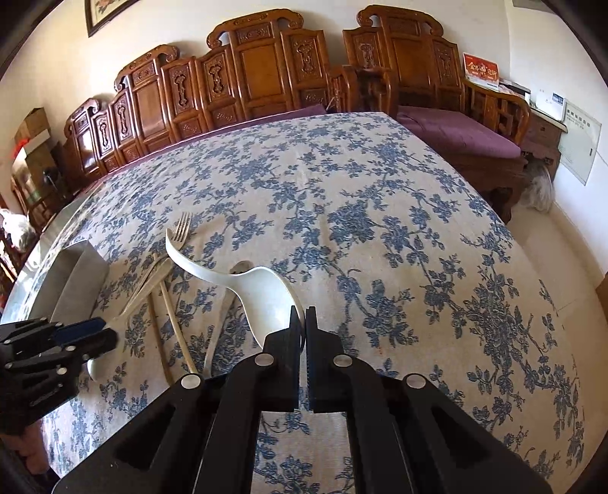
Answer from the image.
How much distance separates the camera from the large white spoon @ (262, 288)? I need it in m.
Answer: Around 0.146 m.
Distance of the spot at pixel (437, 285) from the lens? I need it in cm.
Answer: Around 17.3 cm.
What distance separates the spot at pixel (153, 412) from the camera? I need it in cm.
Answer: Around 4.8 cm.
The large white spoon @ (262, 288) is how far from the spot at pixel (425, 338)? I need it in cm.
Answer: Around 12.2 cm.
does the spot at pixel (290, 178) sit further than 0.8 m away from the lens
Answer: No.
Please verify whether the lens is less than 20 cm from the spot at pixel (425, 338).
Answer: Yes.
